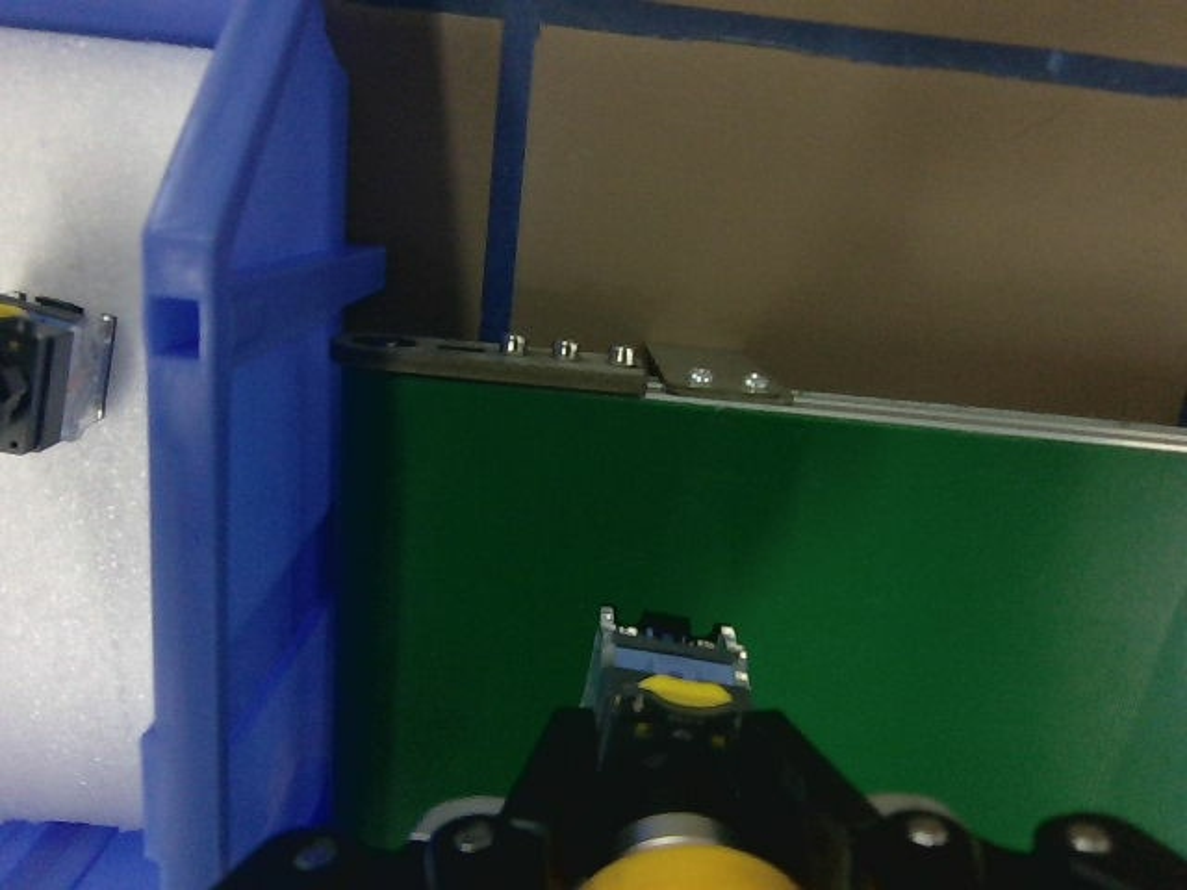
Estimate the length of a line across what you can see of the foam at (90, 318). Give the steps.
Real size ≈ 24.9 cm
Opposite edges: (67, 819), (104, 40)
Apparent size = sqrt((104 - 67)^2 + (819 - 40)^2) = 780 px
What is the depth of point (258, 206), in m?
0.162
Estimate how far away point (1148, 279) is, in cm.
28.0
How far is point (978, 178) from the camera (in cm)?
27.0
